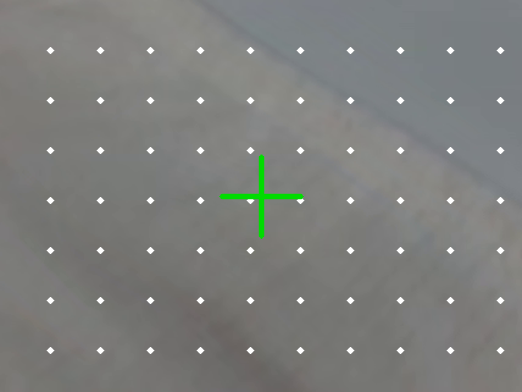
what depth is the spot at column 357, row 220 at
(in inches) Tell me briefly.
9.6 inches from the camera.
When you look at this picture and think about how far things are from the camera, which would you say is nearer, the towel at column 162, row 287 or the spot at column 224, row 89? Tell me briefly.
the towel at column 162, row 287
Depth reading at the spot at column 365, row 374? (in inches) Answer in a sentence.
It's roughly 8.4 inches from the lens.
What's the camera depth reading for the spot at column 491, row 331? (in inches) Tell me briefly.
Estimated at 8.7 inches.
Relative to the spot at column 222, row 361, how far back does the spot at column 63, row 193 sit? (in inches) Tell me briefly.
1.3 inches farther.
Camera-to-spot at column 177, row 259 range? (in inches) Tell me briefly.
Somewhere near 9.2 inches.
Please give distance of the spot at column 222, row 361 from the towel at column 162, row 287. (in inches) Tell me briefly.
approx 1.2 inches
